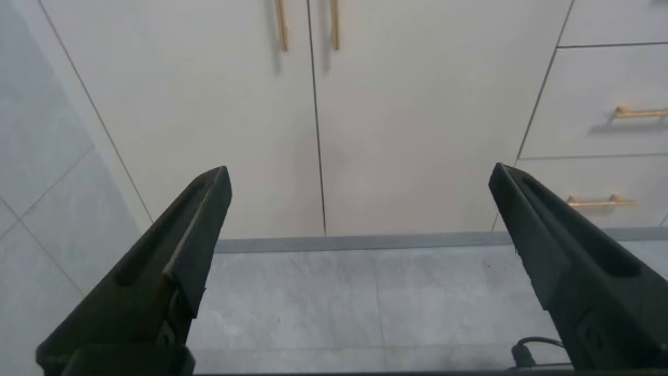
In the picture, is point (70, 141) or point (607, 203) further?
point (607, 203)

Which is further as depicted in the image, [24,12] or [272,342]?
[272,342]

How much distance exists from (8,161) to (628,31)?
100.0 cm

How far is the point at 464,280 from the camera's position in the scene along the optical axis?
91.4 centimetres

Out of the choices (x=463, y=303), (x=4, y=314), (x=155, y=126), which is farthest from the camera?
(x=463, y=303)

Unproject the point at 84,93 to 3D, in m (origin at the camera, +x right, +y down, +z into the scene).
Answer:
(-0.443, -0.168, 0.618)

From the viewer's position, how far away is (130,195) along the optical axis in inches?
30.67

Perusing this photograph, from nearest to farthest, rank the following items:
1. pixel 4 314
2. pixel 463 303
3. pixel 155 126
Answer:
pixel 4 314 → pixel 155 126 → pixel 463 303

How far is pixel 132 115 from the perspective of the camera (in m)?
0.653

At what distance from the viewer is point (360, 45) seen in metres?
0.581

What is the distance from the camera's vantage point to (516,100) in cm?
65.6

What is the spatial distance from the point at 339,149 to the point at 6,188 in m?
0.536

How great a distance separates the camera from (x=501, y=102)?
25.86 inches

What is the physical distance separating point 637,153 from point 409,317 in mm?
624

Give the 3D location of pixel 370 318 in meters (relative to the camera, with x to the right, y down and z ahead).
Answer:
(0.091, 0.319, 0.849)

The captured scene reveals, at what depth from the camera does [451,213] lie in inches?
33.86

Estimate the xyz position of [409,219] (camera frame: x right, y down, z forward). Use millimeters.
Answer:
(189, 77, 867)

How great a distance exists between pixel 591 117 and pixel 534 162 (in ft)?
0.434

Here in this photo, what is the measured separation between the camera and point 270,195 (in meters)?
0.801

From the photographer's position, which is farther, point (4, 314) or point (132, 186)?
point (132, 186)

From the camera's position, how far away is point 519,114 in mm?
675

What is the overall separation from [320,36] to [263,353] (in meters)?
0.679

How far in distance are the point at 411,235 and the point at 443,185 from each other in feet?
0.752
